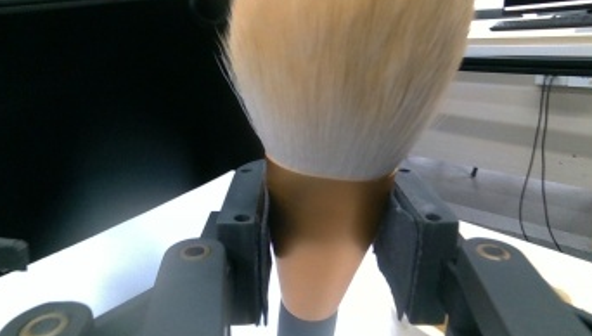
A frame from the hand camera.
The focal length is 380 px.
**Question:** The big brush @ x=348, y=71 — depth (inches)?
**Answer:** 2.5 in

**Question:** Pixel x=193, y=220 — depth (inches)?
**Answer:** 21.0 in

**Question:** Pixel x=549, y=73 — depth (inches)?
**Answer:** 34.6 in

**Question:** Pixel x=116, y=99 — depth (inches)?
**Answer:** 50.1 in

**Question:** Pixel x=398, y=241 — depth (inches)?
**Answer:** 3.3 in

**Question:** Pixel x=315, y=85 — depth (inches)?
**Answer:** 2.6 in

